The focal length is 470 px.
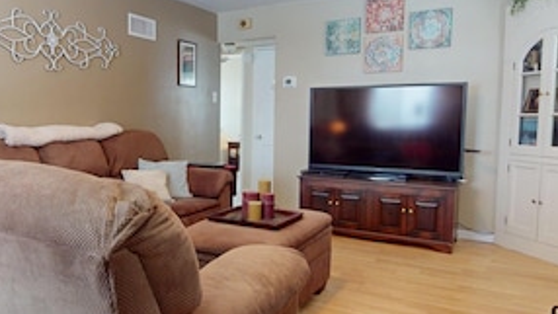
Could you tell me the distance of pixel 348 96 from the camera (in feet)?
15.3

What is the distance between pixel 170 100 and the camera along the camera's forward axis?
15.9 feet

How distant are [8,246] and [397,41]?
174 inches

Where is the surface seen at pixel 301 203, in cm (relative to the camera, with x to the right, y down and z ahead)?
(16, 45, 467)

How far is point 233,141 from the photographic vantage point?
7896 mm

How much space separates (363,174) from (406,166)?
39cm

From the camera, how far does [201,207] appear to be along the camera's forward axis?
11.9ft

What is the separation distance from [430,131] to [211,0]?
259 cm

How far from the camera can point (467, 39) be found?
4616mm

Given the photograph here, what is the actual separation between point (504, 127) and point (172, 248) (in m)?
4.00

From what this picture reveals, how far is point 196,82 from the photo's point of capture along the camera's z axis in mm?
5297

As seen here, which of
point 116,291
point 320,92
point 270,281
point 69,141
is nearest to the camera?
point 116,291

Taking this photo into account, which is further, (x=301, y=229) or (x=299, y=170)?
(x=299, y=170)

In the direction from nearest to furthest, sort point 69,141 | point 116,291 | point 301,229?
point 116,291, point 301,229, point 69,141

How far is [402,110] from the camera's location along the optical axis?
450cm

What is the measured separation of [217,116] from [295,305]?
4.31 metres

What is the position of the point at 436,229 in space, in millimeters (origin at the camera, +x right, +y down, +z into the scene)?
(1246, 605, 4245)

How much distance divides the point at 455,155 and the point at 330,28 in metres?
1.78

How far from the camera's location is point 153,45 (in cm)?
457

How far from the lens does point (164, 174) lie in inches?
148

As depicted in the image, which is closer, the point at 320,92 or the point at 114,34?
the point at 114,34

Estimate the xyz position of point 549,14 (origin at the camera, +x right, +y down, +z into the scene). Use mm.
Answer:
(1981, -1082, 4032)

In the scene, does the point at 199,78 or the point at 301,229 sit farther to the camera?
the point at 199,78
